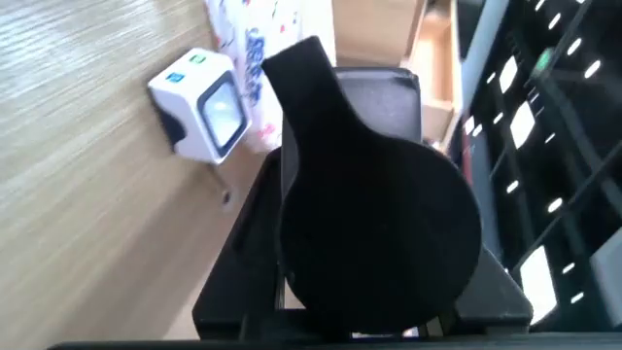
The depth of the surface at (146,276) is 15.6 inches.
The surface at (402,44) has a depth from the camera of 34.5 inches.
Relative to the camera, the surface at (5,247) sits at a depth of 9.4 inches.
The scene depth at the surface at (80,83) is 10.3 inches.
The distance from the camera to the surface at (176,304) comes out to 18.7 inches.
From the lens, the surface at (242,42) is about 17.0 inches away.
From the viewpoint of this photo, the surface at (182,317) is 19.3 inches away.
